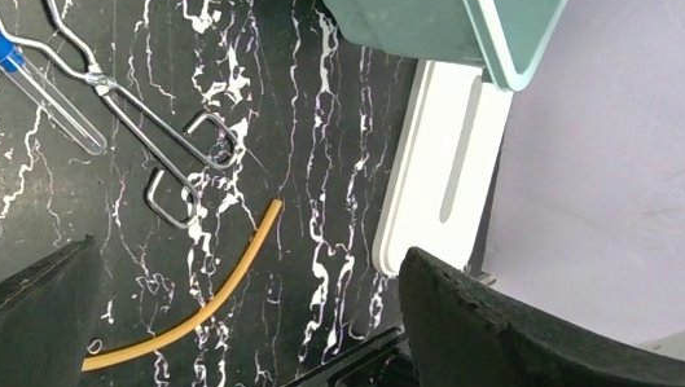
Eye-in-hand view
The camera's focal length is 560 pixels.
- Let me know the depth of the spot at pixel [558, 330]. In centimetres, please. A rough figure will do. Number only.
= 9
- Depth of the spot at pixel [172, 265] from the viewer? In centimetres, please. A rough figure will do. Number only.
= 37
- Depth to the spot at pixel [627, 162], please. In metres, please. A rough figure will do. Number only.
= 0.74
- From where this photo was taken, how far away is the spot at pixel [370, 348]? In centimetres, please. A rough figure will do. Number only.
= 62
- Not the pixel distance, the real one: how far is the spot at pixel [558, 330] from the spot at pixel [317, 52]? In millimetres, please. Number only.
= 379
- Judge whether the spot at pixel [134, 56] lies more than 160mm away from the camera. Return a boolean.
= True
